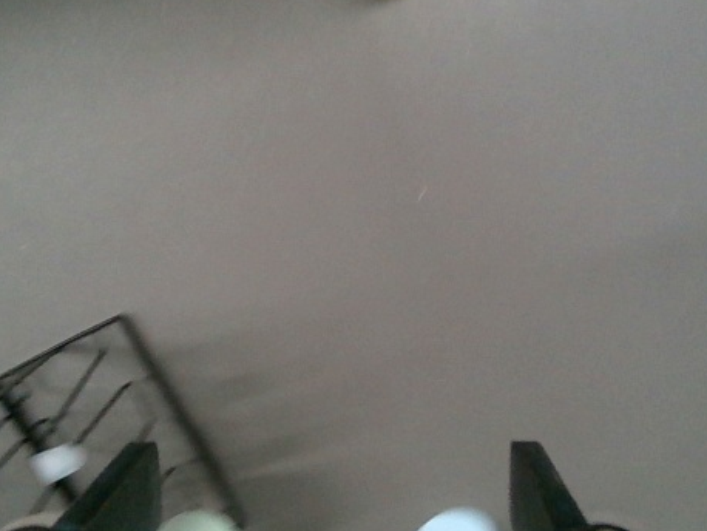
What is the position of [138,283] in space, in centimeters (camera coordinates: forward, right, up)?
(50.9, -18.2, -1.5)

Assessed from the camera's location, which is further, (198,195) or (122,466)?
(198,195)

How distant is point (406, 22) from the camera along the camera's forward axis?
0.465m

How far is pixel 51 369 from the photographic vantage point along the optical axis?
0.524 metres

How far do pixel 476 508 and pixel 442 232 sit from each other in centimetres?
26.9

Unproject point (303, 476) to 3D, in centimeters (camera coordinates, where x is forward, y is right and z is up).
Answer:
(55.4, -4.6, -19.4)

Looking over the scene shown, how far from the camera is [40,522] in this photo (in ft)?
1.704

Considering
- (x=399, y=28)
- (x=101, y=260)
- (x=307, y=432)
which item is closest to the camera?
(x=399, y=28)

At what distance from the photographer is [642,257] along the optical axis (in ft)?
1.685

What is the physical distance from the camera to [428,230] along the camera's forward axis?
1.653ft

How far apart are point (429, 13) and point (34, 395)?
468mm

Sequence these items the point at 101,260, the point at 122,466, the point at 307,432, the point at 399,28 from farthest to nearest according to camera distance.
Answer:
the point at 307,432 > the point at 101,260 > the point at 399,28 > the point at 122,466

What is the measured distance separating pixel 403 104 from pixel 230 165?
0.149 meters

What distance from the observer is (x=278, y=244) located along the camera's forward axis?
504mm

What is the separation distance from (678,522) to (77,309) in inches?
23.41

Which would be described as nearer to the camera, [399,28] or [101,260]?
[399,28]

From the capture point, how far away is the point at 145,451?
146 millimetres

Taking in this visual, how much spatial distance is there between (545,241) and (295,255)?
0.214m

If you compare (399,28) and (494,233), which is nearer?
(399,28)

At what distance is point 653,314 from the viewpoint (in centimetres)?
52.6

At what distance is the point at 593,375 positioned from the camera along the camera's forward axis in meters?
0.539

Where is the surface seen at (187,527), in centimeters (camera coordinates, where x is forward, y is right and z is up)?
(44.7, -12.3, -19.4)

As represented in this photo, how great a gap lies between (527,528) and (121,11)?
1.537ft
